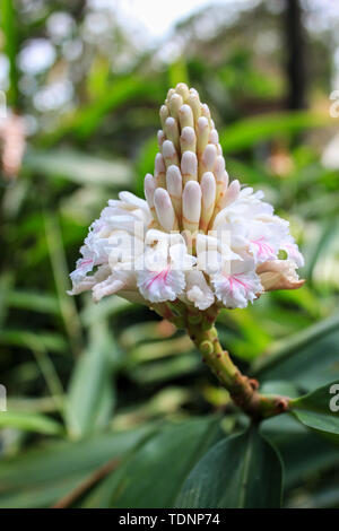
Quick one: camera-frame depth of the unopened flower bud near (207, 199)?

approx. 34.8 centimetres

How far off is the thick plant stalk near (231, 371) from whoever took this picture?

approx. 35.9 centimetres

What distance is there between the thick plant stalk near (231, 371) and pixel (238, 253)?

approx. 6.4 centimetres

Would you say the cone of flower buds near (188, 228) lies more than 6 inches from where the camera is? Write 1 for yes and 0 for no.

1

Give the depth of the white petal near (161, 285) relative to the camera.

approx. 31.7 centimetres

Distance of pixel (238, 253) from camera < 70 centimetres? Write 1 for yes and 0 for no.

1

